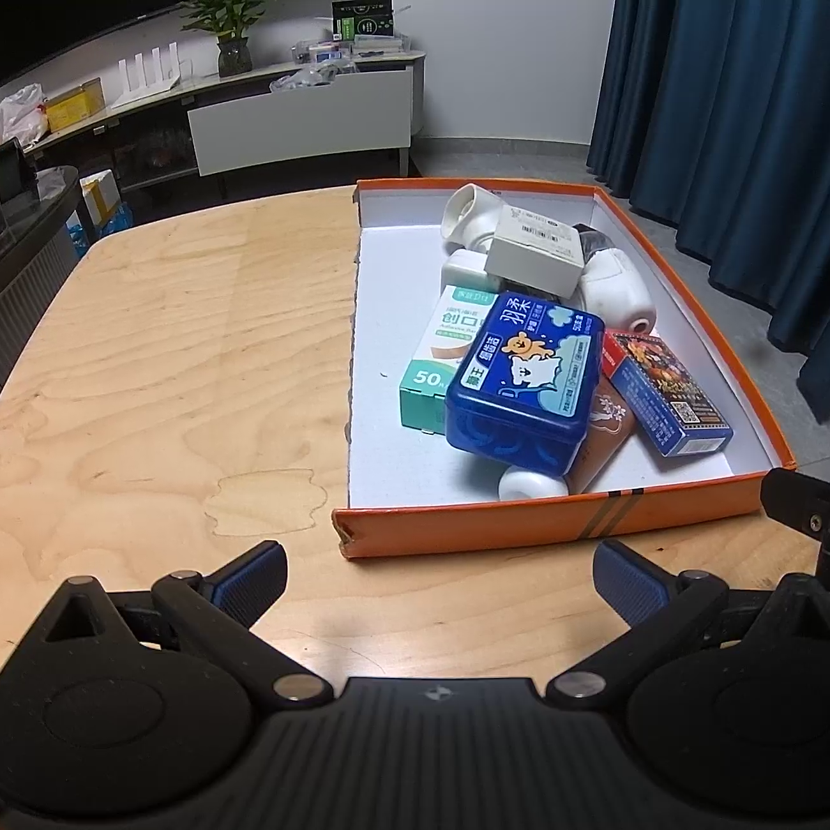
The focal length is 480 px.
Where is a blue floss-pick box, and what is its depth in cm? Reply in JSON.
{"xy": [520, 393], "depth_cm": 19.5}
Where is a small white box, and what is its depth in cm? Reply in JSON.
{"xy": [537, 251], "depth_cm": 27.4}
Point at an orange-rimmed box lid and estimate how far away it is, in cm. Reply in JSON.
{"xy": [392, 485], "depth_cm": 24.7}
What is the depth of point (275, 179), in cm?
141.3
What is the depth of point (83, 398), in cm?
27.8
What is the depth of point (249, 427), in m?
0.269
